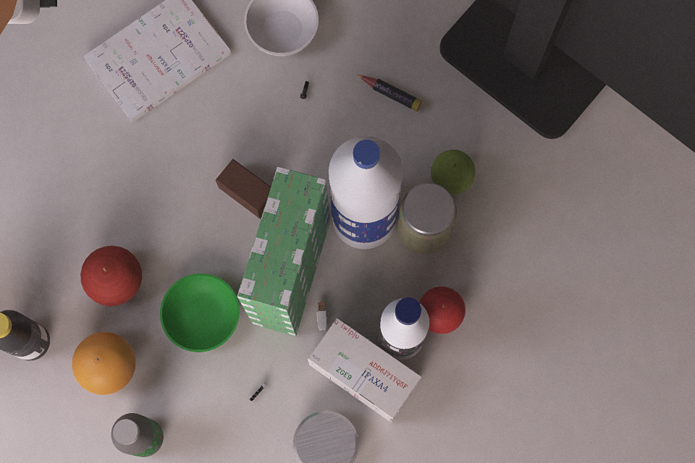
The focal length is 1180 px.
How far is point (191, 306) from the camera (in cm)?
159.5
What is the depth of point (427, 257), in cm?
161.2
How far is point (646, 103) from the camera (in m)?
1.530
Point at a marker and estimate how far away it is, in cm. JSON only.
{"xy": [392, 92], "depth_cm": 164.8}
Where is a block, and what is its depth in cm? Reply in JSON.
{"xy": [244, 187], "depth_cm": 159.0}
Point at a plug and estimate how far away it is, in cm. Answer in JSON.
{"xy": [321, 317], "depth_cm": 158.1}
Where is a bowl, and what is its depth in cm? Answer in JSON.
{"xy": [199, 312], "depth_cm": 159.3}
